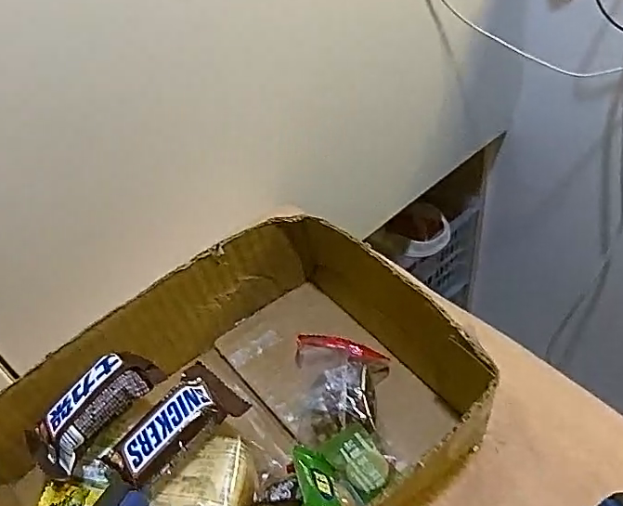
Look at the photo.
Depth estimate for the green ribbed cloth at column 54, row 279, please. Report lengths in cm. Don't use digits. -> not in frame
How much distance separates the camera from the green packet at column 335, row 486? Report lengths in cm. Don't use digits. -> twenty-six centimetres
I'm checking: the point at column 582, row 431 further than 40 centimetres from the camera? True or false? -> false
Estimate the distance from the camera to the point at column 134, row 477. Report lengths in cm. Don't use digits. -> twenty-four centimetres
